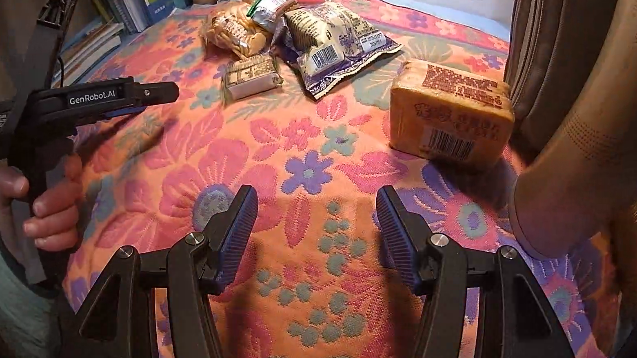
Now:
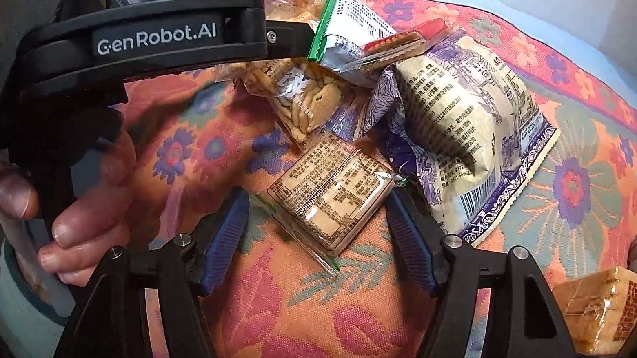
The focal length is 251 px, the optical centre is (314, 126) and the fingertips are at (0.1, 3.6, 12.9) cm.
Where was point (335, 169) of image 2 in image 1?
[254, 62]
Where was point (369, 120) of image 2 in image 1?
[273, 41]
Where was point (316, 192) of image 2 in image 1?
[243, 70]
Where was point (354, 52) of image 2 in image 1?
[269, 14]
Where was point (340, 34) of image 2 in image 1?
[263, 6]
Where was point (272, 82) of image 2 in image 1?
[230, 30]
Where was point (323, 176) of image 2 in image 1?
[247, 66]
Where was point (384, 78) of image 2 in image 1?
[280, 20]
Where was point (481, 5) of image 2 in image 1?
out of view
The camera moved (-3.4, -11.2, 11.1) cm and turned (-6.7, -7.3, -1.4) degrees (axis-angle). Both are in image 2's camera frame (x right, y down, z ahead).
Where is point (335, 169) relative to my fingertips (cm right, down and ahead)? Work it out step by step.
Same point in image 1: (254, 62)
Lens distortion: small
Without the rotation = (254, 62) rotated by (6.7, 7.3, 1.4) degrees = (287, 30)
Shift in y = 30 - 169 = -139 px
Pixels from centre = 30 - 126 = -96 px
Depth = (focal length · move down - pixels from centre · move ahead) / shift = (251 · (-11.2) - (-96) · 11.1) / (-139) = (-2811.2 - (-1065.6)) / (-139) = -1745.6 / (-139) = 12.6 cm
Right of the camera = (x - centre x) · depth / focal length = (335 - 314) · 12.6 / 251 = 1.1 cm
Down from the camera = (y - centre y) · depth / focal length = (169 - 126) · 12.6 / 251 = 2.2 cm
From the fingertips = (right, down, depth) - fingertips = (1.1, 2.2, 12.6) - (0.1, 3.6, 12.9) = (1.0, -1.4, -0.3) cm
Would the fingertips close on that exact spot? maybe
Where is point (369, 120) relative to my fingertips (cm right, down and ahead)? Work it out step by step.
Same point in image 1: (273, 41)
Lens distortion: too large to triangulate
Estimated depth ≈ 11.7 cm
Right of the camera = (x - centre x) · depth / focal length = (369 - 314) · 11.7 / 251 = 2.6 cm
Down from the camera = (y - centre y) · depth / focal length = (120 - 126) · 11.7 / 251 = -0.3 cm
From the fingertips = (right, down, depth) - fingertips = (2.6, -0.3, 11.7) - (0.1, 3.6, 12.9) = (2.5, -3.9, -1.2) cm
Would the fingertips close on that exact spot? no
